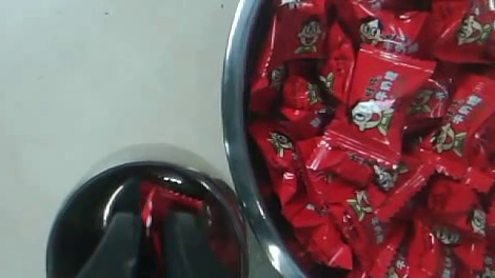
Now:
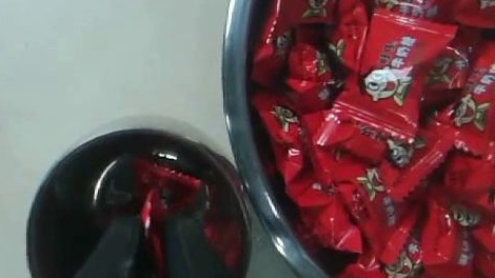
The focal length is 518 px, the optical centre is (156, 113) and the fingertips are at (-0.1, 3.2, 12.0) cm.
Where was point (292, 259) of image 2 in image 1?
[287, 275]
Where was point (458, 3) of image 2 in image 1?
[437, 40]
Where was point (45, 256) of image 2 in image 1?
[64, 276]
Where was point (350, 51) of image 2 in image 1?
[338, 83]
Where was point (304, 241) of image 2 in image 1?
[299, 258]
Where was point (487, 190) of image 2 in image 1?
[465, 212]
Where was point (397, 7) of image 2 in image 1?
[381, 44]
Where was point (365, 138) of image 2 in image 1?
[354, 163]
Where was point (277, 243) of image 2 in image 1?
[272, 260]
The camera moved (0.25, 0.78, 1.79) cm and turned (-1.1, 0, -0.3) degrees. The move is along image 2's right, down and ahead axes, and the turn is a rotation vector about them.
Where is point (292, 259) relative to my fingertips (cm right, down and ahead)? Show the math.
Same point in image 1: (287, 275)
Lens distortion: small
With the camera's turn undone = (287, 275) rotated by (1.1, 0, 0.3) degrees = (285, 265)
Parallax in x = 285 - 292 = -7 px, too small to triangulate
Depth ≈ 18.9 cm
Right of the camera = (x - centre x) * depth / focal length = (292 - 156) * 18.9 / 518 = 5.0 cm
Down from the camera = (y - centre y) * depth / focal length = (259 - 113) * 18.9 / 518 = 5.3 cm
From the fingertips = (right, down, depth) - fingertips = (5.0, 5.3, 18.9) - (-0.1, 3.2, 12.0) = (5.1, 2.1, 6.9) cm
Would the fingertips close on that exact spot? no
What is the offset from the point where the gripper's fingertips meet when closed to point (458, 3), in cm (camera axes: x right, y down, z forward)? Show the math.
Same point in image 1: (437, 40)
Lens distortion: small
With the camera's turn undone = (437, 40) rotated by (1.1, 0, 0.3) degrees = (438, 31)
Parallax in y = 31 - 3 = 28 px
Pixels from centre = 31 - 113 = -82 px
Depth = (focal length * move down - pixels from centre * move ahead) / parallax = (518 * 0.78 - (-82) * 1.79) / 28 = (404.04 - (-146.78)) / 28 = 550.82 / 28 = 19.7 cm
Right of the camera = (x - centre x) * depth / focal length = (458 - 156) * 19.7 / 518 = 11.5 cm
Down from the camera = (y - centre y) * depth / focal length = (3 - 113) * 19.7 / 518 = -4.2 cm
From the fingertips = (right, down, depth) - fingertips = (11.5, -4.2, 19.7) - (-0.1, 3.2, 12.0) = (11.6, -7.4, 7.7) cm
Would the fingertips close on that exact spot? no
